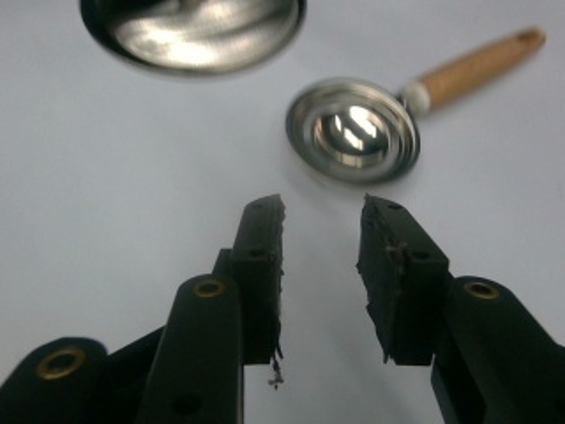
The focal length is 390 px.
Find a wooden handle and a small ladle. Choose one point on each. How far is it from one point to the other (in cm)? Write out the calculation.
Wooden handle: pixel (449, 82), depth ~ 21.9 cm
Small ladle: pixel (354, 135), depth ~ 20.7 cm
Gap across the image ~ 6.6 cm
Depth gap = 21.9 - 20.7 = 1.2 cm
Straight-line distance = sqrt(gap across the image**2 + depth gap**2) = sqrt(6.6**2 + 1.2**2) = 6.7 cm
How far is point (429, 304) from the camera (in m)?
0.075
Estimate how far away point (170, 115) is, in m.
0.216
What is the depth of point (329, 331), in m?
0.175
